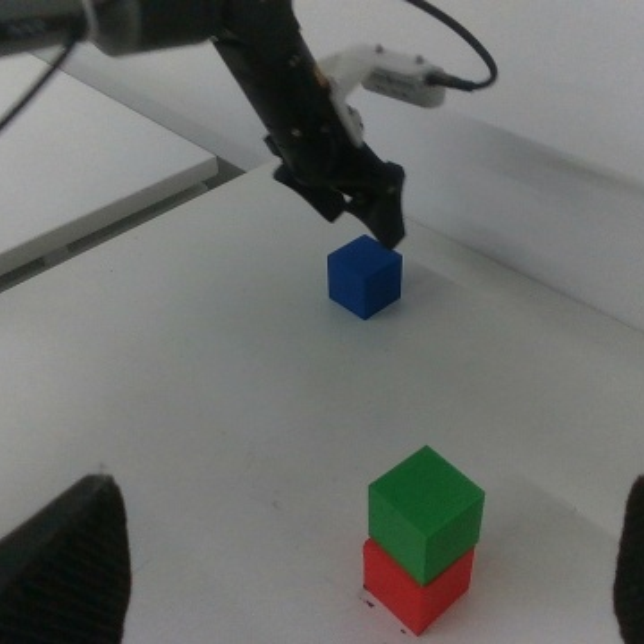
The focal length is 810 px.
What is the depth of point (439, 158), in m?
0.814
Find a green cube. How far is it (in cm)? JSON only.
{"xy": [424, 510], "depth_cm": 46.4}
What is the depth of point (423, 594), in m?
0.492
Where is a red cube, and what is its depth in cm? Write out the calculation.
Pixel: (415, 587)
Endpoints: (363, 584), (463, 594)
Span in the image = √((463 − 363)² + (594 − 584)²) = 100 px
Real span ≈ 6.6 cm
Depth = focal length × real span / span in the image = 810 × 6.6 / 100 = 53.5 cm
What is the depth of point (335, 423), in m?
0.671
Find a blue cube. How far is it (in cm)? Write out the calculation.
Pixel: (365, 278)
Endpoints: (364, 237), (364, 319)
Span in the image = 319 − 237 = 82 px
Real span ≈ 7.9 cm
Depth = focal length × real span / span in the image = 810 × 7.9 / 82 = 78.0 cm
